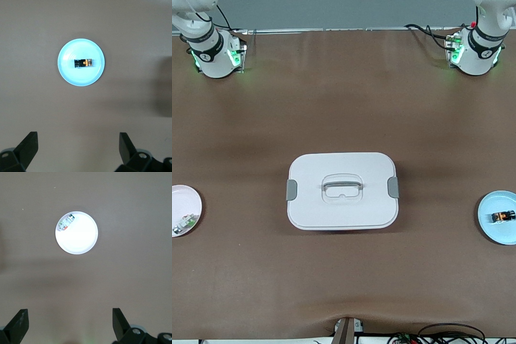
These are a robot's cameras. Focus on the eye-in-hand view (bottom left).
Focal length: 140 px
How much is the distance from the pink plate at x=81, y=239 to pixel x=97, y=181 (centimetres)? Approximately 25.9 cm
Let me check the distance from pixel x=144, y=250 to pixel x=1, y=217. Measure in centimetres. Approximately 65.8 cm
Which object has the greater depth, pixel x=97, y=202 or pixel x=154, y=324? Pixel x=154, y=324
